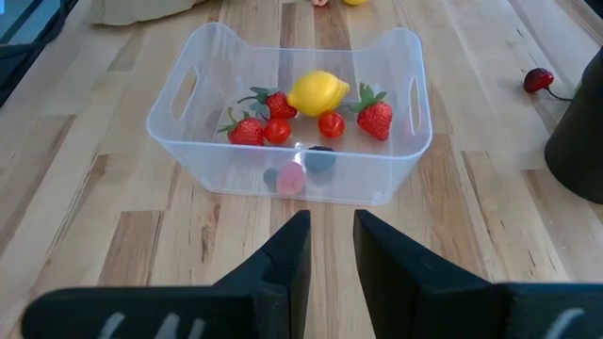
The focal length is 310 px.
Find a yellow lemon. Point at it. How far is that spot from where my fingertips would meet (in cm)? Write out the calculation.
Where the fingertips would meet: at (337, 223), depth: about 10.9 cm
Yellow lemon: at (318, 90), depth: about 27.6 cm
Ahead = object depth - fingertip depth = 27.6 - 10.9 = 16.7 cm
Right of the fingertips: about 0.0 cm
Down from the fingertips: about -9.0 cm
Total distance = sqrt(ahead^2 + right^2 + down^2) = sqrt(16.7^2 + 0.0^2 + (-9.0)^2) = 19.0 cm
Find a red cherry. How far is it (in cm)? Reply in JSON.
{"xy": [539, 79], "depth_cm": 31.5}
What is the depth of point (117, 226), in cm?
25.9
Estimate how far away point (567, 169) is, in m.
0.259
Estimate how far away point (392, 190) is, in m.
0.243
